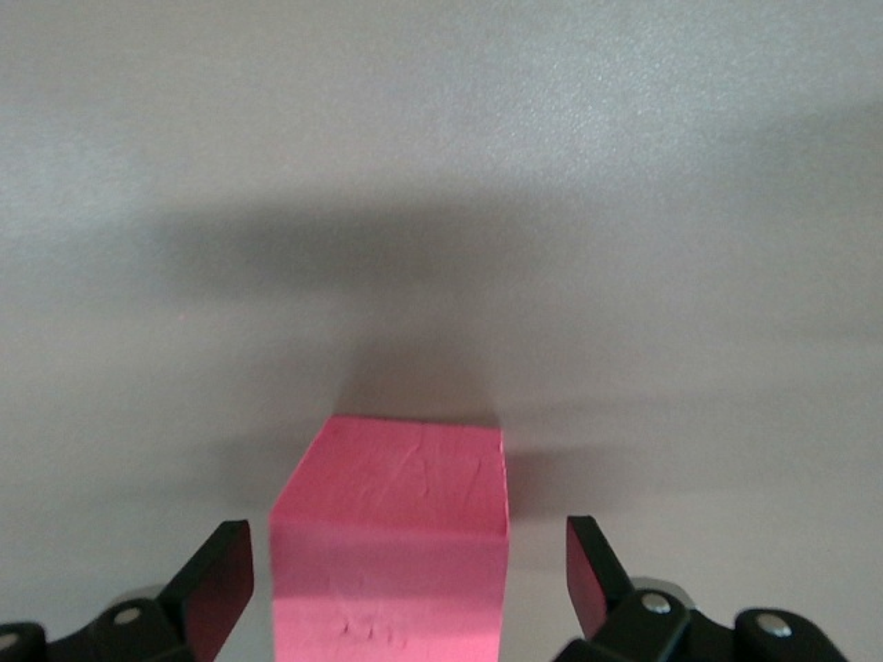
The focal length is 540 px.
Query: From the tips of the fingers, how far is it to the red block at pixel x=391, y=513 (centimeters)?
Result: 3.0 cm
